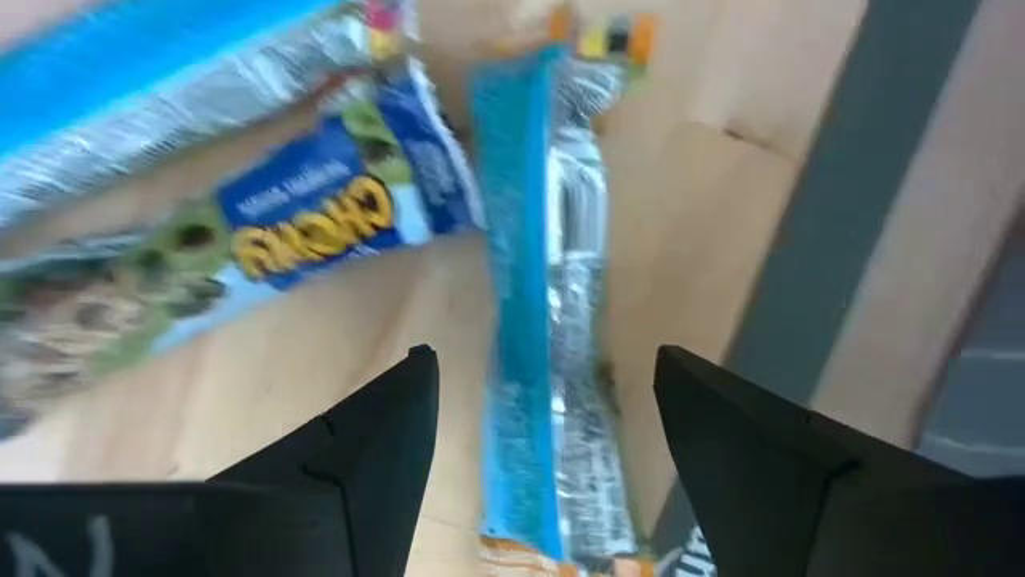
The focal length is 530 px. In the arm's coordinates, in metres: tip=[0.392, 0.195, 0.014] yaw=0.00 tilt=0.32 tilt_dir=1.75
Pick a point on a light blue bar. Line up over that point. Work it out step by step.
Light blue bar: pixel (537, 305)
Spot straight below the gripper: (560, 373)
Offset right in the picture ≈ -0.004 m
Offset up in the picture ≈ 0.015 m
Picture right, in the arm's axes = (cos(yaw), sin(yaw)) = (cos(0.00), sin(0.00)) = (1.000, 0.000)
Picture up, in the arm's axes = (-sin(yaw), cos(yaw)) = (0.000, 1.000)
Move = offset right × picture right + offset up × picture up = -0.004 × (1.000, 0.000) + 0.015 × (0.000, 1.000) = (-0.004, 0.015) m
Goal = tip + move = (0.392, 0.195) + (-0.004, 0.015) = (0.388, 0.210) m
Distance to move = √((-0.004)² + 0.015²) = 0.016 m
Lined up to begin with (within 0.02 m)? 0.016 < 0.02, so yes
